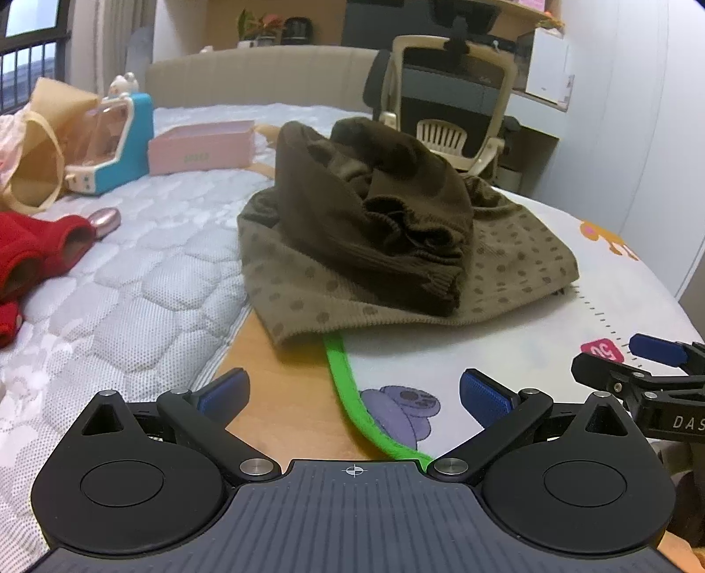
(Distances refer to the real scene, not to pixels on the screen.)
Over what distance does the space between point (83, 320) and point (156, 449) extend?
0.242m

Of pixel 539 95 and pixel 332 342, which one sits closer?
pixel 332 342

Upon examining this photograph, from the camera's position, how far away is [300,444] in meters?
0.167

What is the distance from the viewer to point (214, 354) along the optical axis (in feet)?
0.746

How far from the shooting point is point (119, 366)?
7.46 inches

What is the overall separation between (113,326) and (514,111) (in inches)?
68.63

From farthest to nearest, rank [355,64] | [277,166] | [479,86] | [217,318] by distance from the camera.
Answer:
[355,64] > [479,86] > [277,166] > [217,318]

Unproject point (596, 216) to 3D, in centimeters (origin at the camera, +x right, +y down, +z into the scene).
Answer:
(94.3, -29.1, 100.4)

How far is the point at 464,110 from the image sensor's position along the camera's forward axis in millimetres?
1072

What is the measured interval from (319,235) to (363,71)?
1412 millimetres

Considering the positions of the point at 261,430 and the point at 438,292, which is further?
the point at 438,292

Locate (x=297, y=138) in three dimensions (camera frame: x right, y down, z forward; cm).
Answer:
(-6.2, -16.3, 32.1)

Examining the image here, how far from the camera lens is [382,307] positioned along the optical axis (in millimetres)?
229

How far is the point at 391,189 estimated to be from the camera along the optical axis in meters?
0.383

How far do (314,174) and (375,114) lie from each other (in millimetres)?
1071

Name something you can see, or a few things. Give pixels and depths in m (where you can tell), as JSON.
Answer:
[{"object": "pink box", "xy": [203, 150], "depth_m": 0.502}, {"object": "tan bag", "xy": [40, 146]}, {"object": "blue toy", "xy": [115, 146], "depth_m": 0.431}, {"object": "crumpled brown knit garment", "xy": [388, 229], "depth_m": 0.246}, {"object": "quilted white mattress", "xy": [132, 287], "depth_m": 0.249}, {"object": "pale play mat", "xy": [507, 353], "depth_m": 0.239}]

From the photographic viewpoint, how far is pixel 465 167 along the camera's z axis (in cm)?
113.9

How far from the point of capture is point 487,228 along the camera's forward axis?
0.381m
